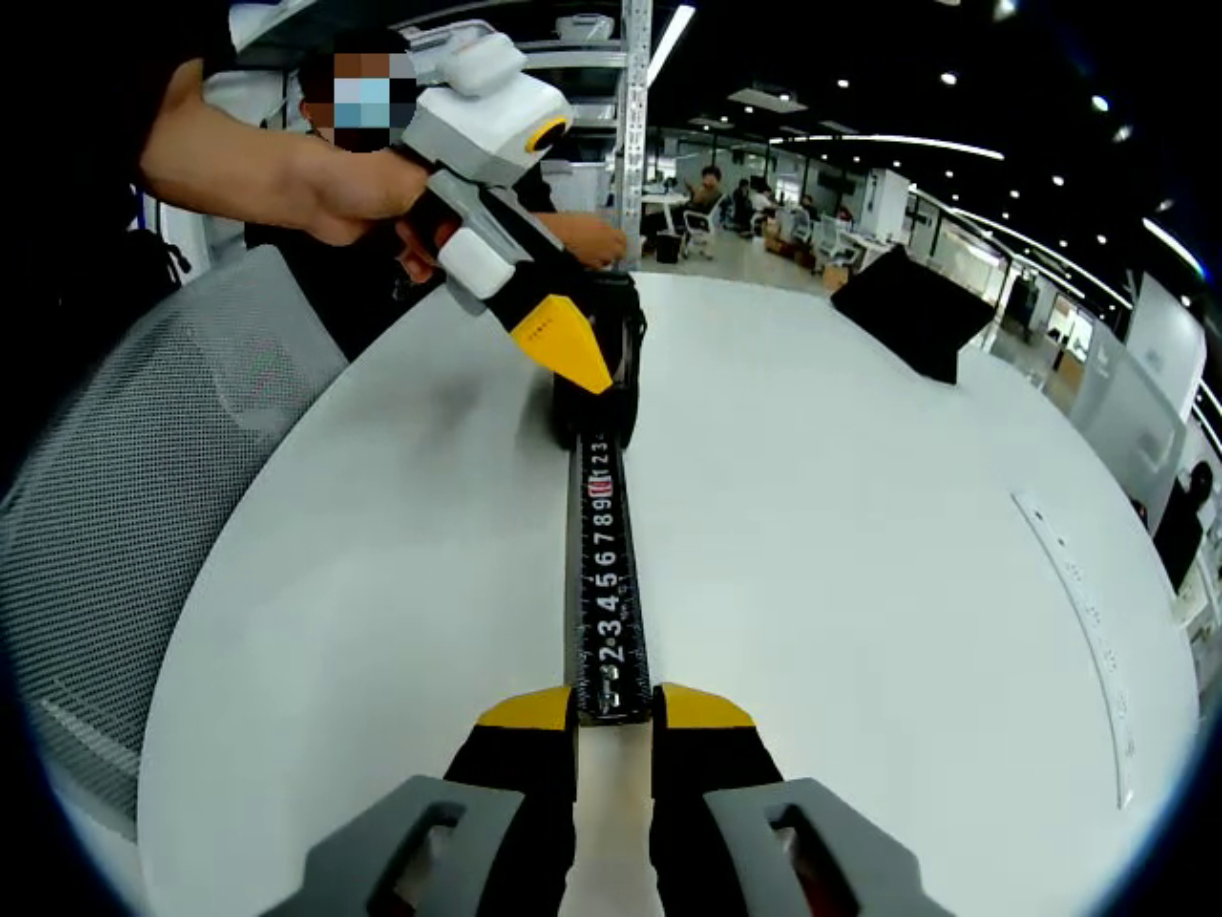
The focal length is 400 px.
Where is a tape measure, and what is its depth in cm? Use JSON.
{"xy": [613, 688], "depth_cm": 11.0}
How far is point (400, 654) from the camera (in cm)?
13.0
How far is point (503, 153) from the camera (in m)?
0.15
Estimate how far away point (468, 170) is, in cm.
14.4
